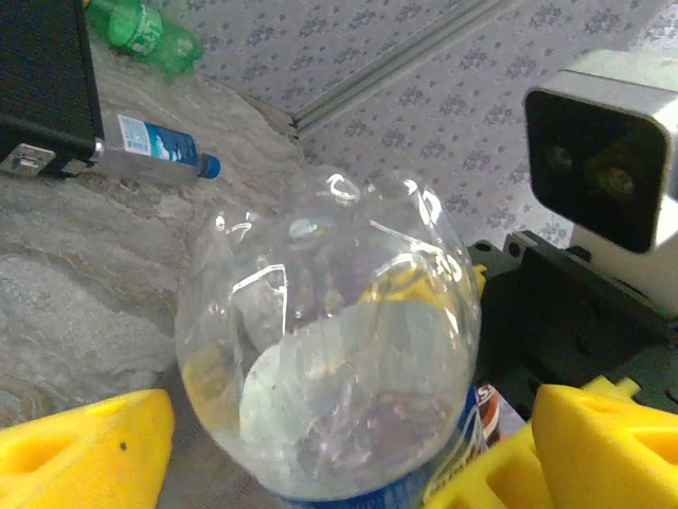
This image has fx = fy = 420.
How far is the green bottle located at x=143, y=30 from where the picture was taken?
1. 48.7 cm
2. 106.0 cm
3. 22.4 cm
1. 48.7 cm

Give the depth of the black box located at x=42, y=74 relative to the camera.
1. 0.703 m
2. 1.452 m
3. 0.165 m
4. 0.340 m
4. 0.340 m

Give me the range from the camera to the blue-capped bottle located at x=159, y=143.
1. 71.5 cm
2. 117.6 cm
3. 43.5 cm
3. 43.5 cm

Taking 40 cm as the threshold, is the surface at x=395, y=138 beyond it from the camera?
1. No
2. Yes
2. Yes

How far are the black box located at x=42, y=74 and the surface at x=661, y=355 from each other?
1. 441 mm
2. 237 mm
1. 441 mm

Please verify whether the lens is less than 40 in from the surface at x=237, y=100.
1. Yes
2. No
1. Yes

